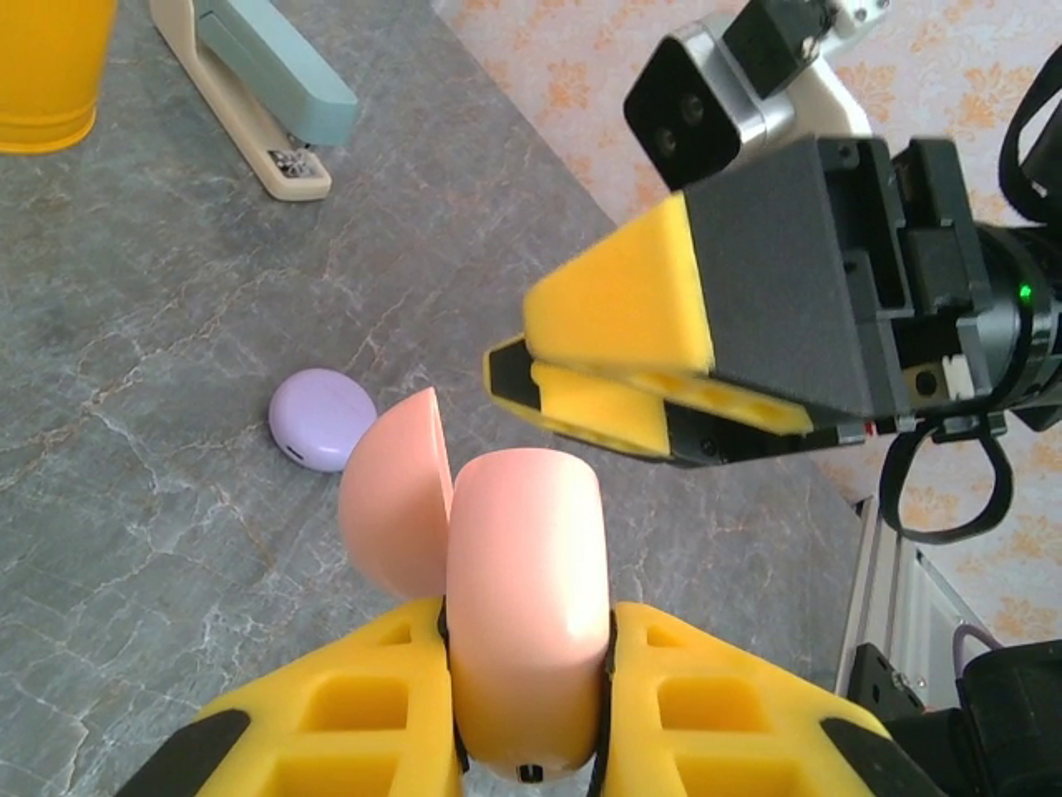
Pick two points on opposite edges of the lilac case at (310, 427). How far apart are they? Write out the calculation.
Physical size ≈ 4.7 cm
Opposite edges: (291, 459), (344, 375)
Apparent size = √((344 - 291)² + (459 - 375)²) = 99 px
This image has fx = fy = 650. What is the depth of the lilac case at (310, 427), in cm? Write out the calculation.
Distance = focal length · physical size / apparent size = 650 · 4.7 / 99 = 30.9 cm
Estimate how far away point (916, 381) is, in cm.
14.9
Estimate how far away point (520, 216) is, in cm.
53.2
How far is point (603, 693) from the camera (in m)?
0.075
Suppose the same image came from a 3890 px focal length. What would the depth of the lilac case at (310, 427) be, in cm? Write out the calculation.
Distance = focal length · physical size / apparent size = 3890 · 4.7 / 99 = 184.7 cm
